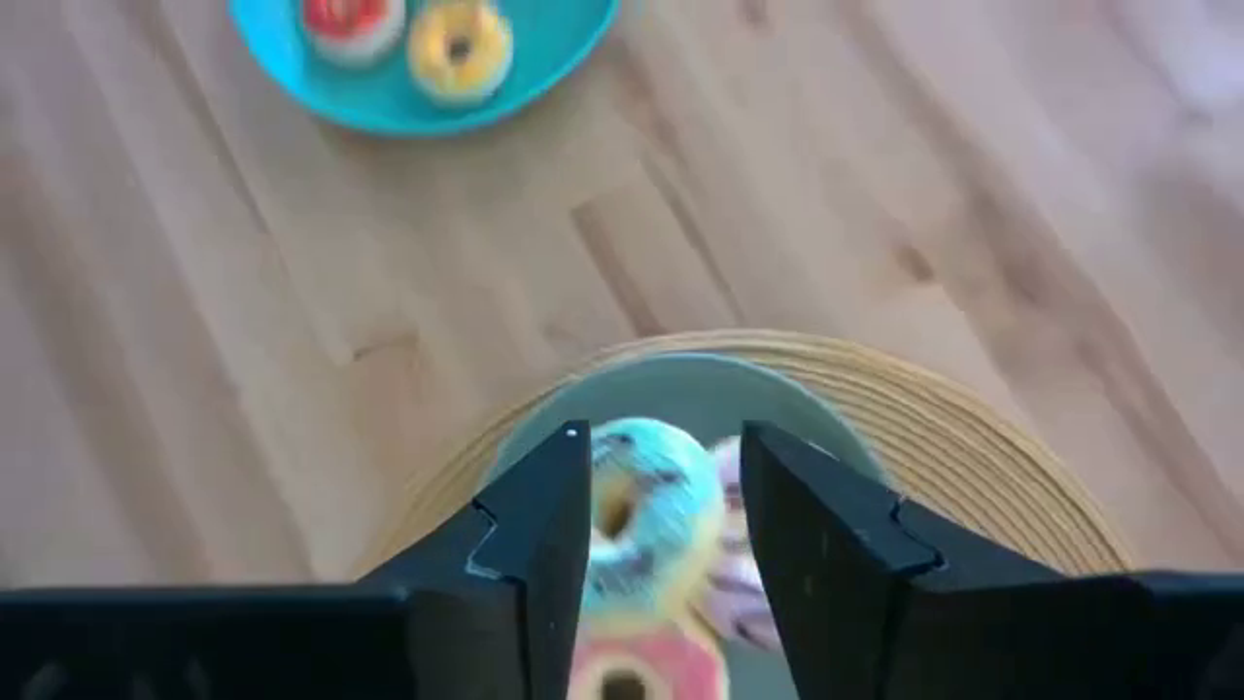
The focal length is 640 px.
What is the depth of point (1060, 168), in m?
0.287
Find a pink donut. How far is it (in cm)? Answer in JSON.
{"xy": [663, 664], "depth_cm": 23.6}
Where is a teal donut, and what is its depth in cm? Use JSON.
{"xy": [654, 473], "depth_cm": 22.9}
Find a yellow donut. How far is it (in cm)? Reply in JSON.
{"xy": [459, 51], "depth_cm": 29.0}
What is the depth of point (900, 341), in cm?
28.1
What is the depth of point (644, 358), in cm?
26.7
